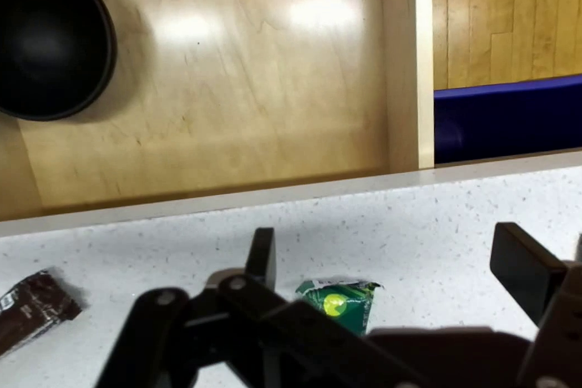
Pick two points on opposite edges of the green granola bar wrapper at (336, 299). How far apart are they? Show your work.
Actual span ≈ 4.7 cm
Edge pixels: (298, 287), (370, 310)
Span in pixels = √((370 − 298)² + (310 − 287)²) = 76 px
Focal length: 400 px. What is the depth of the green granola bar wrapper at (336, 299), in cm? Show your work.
Distance from the camera = focal length × actual span / span in pixels = 400 × 4.7 / 76 = 24.7 cm
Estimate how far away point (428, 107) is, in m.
0.304
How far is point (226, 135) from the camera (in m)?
0.387
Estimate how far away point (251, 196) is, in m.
0.273
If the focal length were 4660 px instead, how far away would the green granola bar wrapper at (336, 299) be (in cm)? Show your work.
Distance from the camera = focal length × actual span / span in pixels = 4660 × 4.7 / 76 = 288.2 cm
